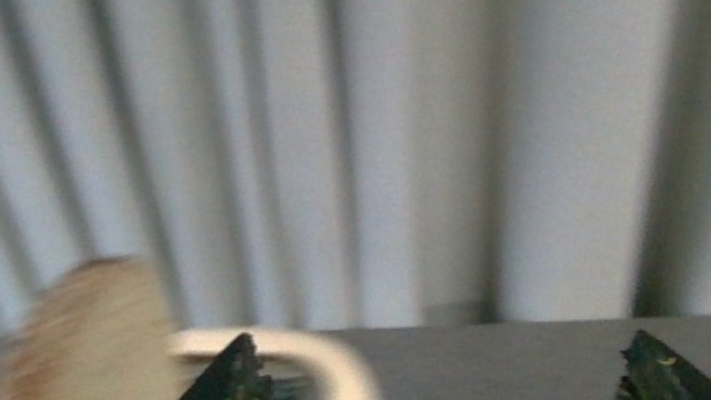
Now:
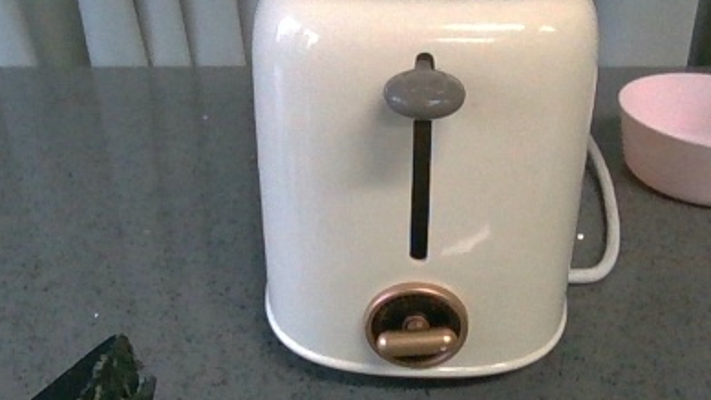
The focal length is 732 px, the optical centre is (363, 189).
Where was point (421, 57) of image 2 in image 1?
out of view
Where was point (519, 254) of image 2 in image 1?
out of view
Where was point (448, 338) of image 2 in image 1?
out of view
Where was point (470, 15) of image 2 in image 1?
out of view
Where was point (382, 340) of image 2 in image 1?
out of view
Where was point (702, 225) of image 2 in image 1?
out of view
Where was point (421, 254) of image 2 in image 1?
out of view
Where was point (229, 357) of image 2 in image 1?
out of view
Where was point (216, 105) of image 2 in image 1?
out of view
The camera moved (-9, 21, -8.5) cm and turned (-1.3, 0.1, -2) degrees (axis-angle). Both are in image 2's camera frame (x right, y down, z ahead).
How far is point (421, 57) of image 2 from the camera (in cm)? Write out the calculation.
In image 1: out of view, so can't triangulate
Depth by eye: about 22.4 cm
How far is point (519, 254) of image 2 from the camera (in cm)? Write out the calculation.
In image 1: out of view, so can't triangulate
Depth by eye: about 26.2 cm
